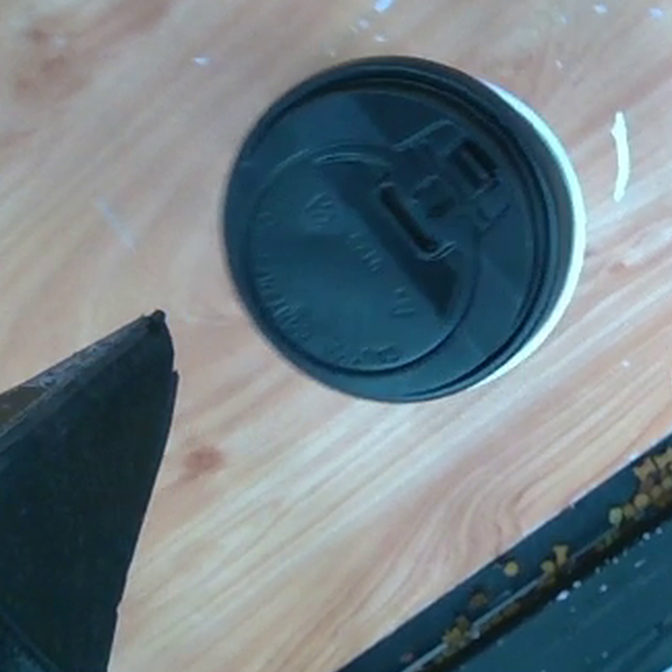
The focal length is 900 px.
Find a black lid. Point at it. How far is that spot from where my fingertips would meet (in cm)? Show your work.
Where the fingertips would meet: pixel (425, 336), depth ≈ 14.9 cm
Black lid: pixel (400, 228), depth ≈ 22.0 cm
Ahead = object depth - fingertip depth = 22.0 - 14.9 = 7.1 cm
Right of the fingertips ≈ -0.7 cm
Down from the fingertips ≈ -1.8 cm
Total distance = √(ahead² + right² + down²) = √(7.1² + (-0.7)² + (-1.8)²) = 7.4 cm
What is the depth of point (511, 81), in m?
0.335
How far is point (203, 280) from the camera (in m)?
0.347
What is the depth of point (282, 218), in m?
0.223
